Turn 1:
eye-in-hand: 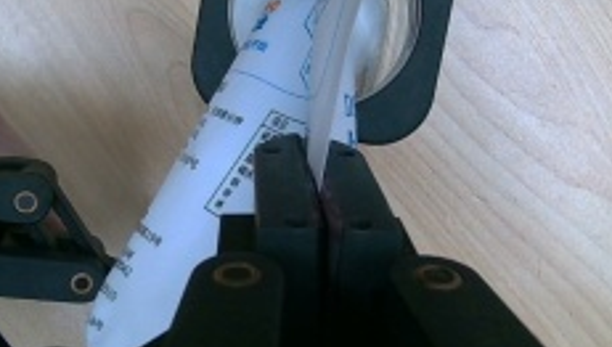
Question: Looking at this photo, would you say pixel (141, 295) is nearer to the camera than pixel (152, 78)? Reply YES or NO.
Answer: YES

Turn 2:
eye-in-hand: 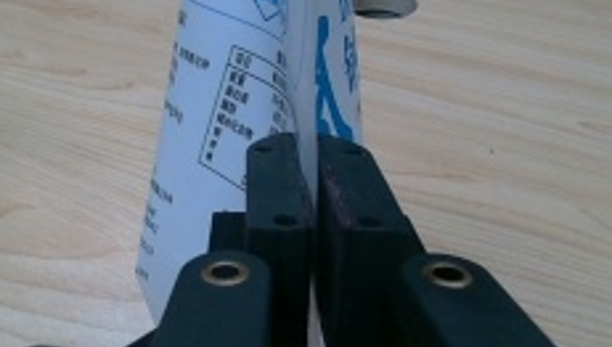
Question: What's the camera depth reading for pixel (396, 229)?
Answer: 78 millimetres

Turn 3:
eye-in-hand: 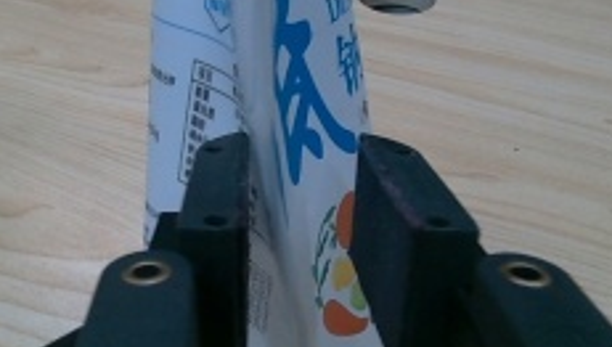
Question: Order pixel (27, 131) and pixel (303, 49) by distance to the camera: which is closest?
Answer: pixel (303, 49)

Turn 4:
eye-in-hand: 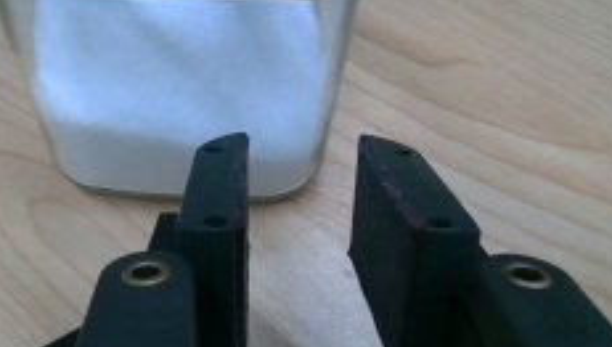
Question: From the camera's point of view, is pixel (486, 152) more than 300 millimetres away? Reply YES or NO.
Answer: NO

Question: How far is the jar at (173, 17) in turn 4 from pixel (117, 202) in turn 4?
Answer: 58 millimetres

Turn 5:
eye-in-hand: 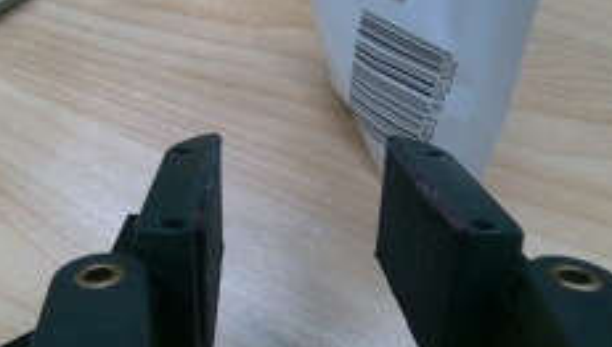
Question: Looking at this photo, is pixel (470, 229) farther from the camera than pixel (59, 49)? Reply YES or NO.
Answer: NO

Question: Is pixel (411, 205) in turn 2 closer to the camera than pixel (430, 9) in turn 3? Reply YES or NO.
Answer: YES

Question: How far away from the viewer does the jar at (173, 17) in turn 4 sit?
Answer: 106 millimetres

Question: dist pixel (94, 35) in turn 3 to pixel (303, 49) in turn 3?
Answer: 276 millimetres

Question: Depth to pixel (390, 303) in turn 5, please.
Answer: 137 millimetres

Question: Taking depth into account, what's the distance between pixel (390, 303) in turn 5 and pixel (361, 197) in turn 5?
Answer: 31 millimetres

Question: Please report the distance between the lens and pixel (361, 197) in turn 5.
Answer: 156 millimetres

